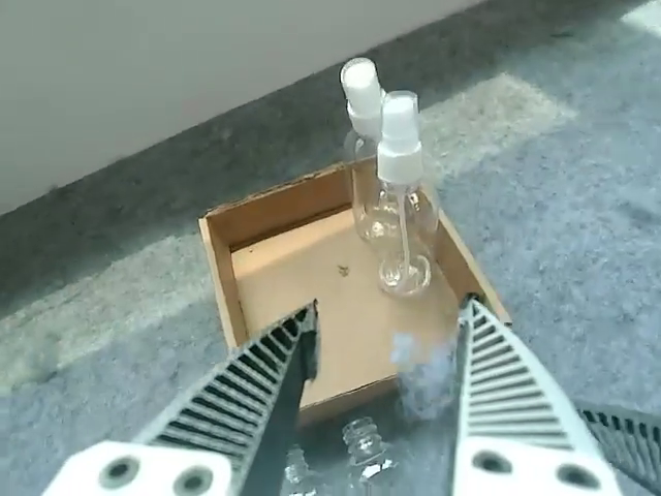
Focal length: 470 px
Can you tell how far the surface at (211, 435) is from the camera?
Seen from the camera, the surface at (211, 435) lies at a depth of 8.8 cm.
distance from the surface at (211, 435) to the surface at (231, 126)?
Measured in 3D, the distance from the surface at (211, 435) to the surface at (231, 126) is 38.6 cm.
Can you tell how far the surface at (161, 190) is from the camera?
In camera coordinates, the surface at (161, 190) has a depth of 40.4 cm.
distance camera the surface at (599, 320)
In camera coordinates, the surface at (599, 320) has a depth of 29.1 cm.
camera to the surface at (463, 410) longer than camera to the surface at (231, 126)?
no
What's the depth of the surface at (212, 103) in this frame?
The distance between the lens and the surface at (212, 103) is 43.7 cm.
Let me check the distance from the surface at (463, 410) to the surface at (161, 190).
Between the surface at (463, 410) and the surface at (161, 190), the distance is 36.6 cm.
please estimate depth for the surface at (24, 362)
From the viewpoint of this photo, the surface at (24, 362) is 33.0 cm away.
